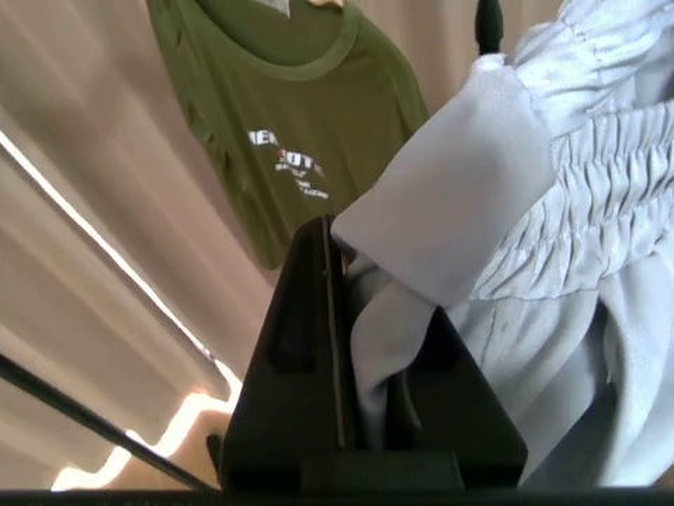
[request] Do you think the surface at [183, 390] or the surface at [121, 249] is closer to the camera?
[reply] the surface at [121, 249]
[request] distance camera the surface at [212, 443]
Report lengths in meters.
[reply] 1.109m
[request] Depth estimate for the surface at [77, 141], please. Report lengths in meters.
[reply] 0.714m
